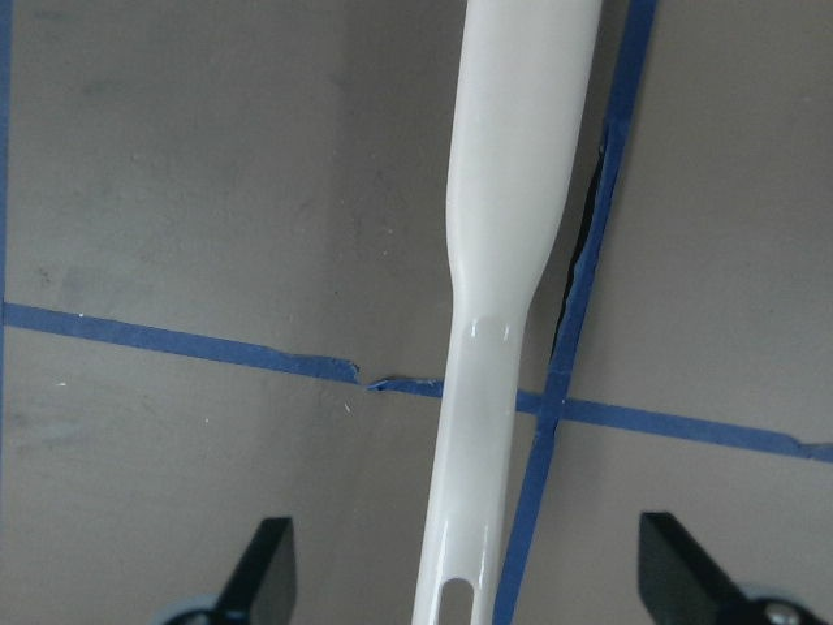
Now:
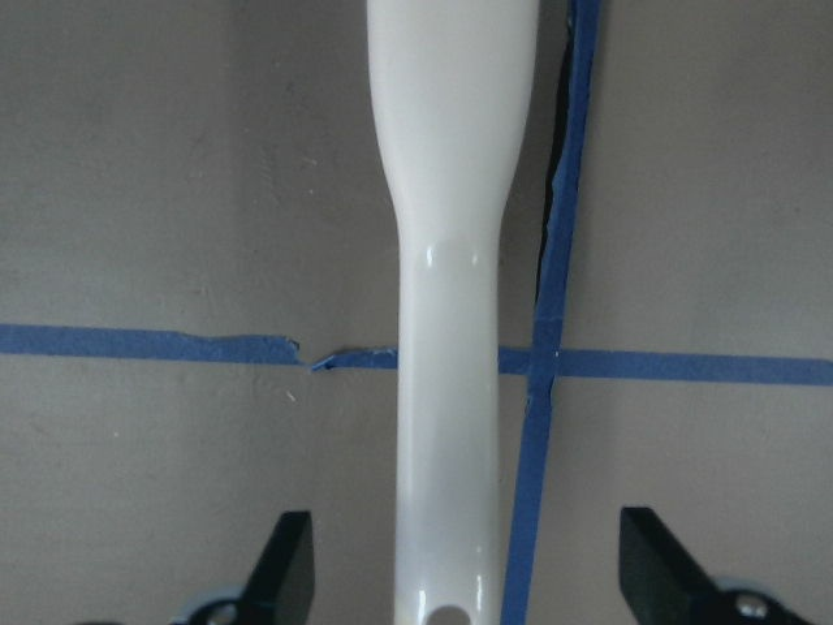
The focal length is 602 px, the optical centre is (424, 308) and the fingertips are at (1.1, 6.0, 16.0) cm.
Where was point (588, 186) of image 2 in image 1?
[603, 273]
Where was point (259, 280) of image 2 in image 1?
[335, 315]
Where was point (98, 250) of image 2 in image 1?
[216, 277]
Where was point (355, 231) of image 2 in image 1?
[415, 286]
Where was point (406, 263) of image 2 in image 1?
[456, 328]
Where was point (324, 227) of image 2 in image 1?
[391, 280]
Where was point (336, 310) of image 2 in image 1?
[392, 345]
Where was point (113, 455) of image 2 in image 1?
[202, 435]
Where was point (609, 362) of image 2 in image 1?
[605, 413]
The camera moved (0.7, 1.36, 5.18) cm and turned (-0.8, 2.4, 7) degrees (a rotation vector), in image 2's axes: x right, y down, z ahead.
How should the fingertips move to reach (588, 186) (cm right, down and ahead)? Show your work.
Same point in image 1: (603, 273)
Lens distortion: small
Corrected for the turn = (603, 273) rotated by (0.8, -2.4, -7) degrees = (570, 245)
Shift in y = 245 - 186 = 59 px
Pixels from centre = 245 - 308 = -63 px
Depth = (focal length * move down - pixels from centre * move ahead) / shift = (602 * 1.36 - (-63) * 5.18) / 59 = (818.72 - (-326.34)) / 59 = 1145.06 / 59 = 19.4 cm
Right of the camera = (x - centre x) * depth / focal length = (588 - 424) * 19.4 / 602 = 5.3 cm
Down from the camera = (y - centre y) * depth / focal length = (186 - 308) * 19.4 / 602 = -3.9 cm
Offset = (right, down, depth) - fingertips = (5.3, -3.9, 19.4) - (1.1, 6.0, 16.0) = (4.2, -9.9, 3.4) cm
Between the fingers? no
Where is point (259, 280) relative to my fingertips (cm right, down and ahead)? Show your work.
Same point in image 1: (335, 315)
Lens distortion: small
Corrected for the turn = (335, 315) rotated by (0.8, -2.4, -7) degrees = (310, 319)
Shift in x = 310 - 259 = 51 px
Pixels from centre = 310 - 424 = -114 px
Depth = (focal length * move right - pixels from centre * move ahead) / shift = (602 * 0.7 - (-114) * 5.18) / 51 = (421.4 - (-590.52)) / 51 = 1011.92 / 51 = 19.8 cm
Right of the camera = (x - centre x) * depth / focal length = (259 - 424) * 19.8 / 602 = -5.4 cm
Down from the camera = (y - centre y) * depth / focal length = (280 - 308) * 19.8 / 602 = -0.9 cm
Offset = (right, down, depth) - fingertips = (-5.4, -0.9, 19.8) - (1.1, 6.0, 16.0) = (-6.5, -6.9, 3.8) cm
Between the fingers? no
